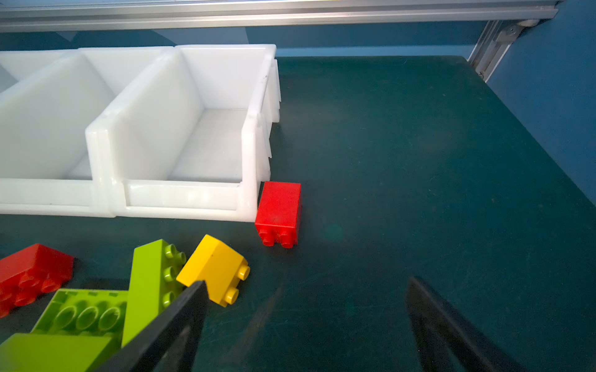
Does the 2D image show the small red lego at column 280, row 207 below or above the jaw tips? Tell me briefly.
The small red lego at column 280, row 207 appears above the jaw tips in the 2D image.
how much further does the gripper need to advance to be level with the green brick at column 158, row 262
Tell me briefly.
About 0.044 meters along the axis.
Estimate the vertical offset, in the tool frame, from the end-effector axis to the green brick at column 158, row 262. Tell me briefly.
It's 0.027 meters down.
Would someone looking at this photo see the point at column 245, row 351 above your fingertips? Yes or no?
No.
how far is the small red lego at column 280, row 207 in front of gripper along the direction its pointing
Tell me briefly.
About 0.077 meters, forward only.
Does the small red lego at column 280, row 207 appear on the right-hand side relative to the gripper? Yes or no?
no
